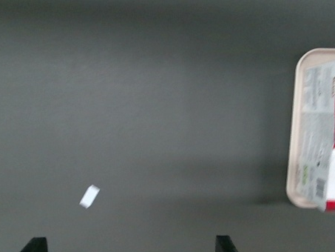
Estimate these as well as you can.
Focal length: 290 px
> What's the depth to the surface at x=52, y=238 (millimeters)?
498 millimeters from the camera.
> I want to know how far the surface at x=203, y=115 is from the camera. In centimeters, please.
Depth: 49.7 centimeters.
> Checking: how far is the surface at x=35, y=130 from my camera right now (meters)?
Around 0.488 meters.
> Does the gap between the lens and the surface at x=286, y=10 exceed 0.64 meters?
No
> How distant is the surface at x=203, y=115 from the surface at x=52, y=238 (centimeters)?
Somewhere around 34.8 centimeters.
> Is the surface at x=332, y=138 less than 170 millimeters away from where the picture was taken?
No
